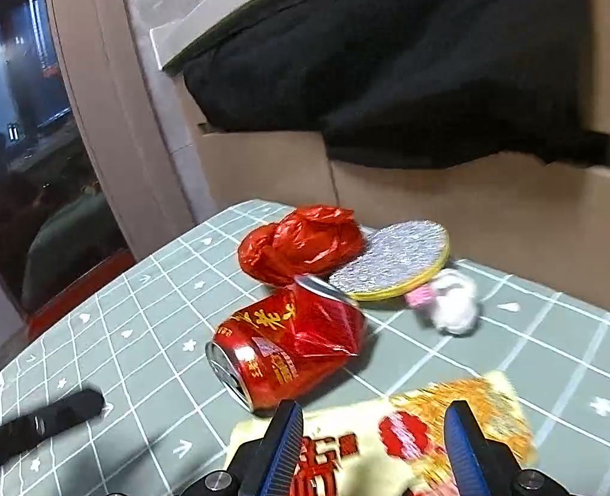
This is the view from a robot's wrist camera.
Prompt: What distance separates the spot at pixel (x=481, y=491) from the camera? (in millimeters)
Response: 63

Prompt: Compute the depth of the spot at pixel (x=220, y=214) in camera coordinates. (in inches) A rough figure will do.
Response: 23

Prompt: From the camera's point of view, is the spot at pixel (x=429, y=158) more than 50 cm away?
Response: No

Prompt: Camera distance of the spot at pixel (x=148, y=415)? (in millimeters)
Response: 252

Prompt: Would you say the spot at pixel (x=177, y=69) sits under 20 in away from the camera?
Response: No

